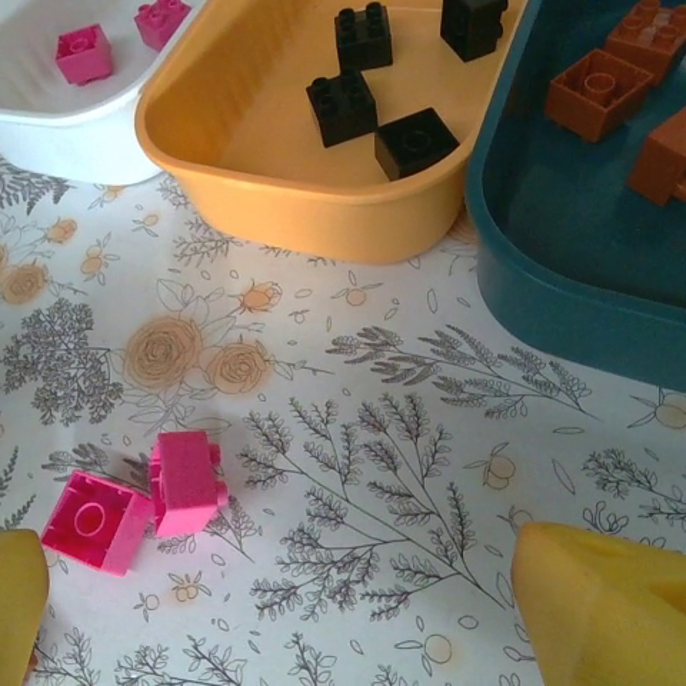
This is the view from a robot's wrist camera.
Operator: Suppose the planner mirrors the frame horizontally. Which side, left or right, holds the pink lego at pixel x=83, y=50?
Robot: Right
Operator: If y coordinates were measured upward from the bottom edge of the photo, which of the brown lego at pixel x=683, y=153 or the pink lego at pixel x=83, y=50 would have the smaller y?
Robot: The brown lego
Operator: Which is nearer the right edge of the frame, the pink lego at pixel x=83, y=50 or the brown lego at pixel x=683, y=153?
Robot: The brown lego
Operator: Would turning the camera left swing it toward or away from the brown-orange lego at pixel x=603, y=89?
Robot: Away from
Operator: Would an on-camera flash light the brown lego at pixel x=683, y=153 less strongly than the pink lego at pixel x=83, y=50?
Robot: No
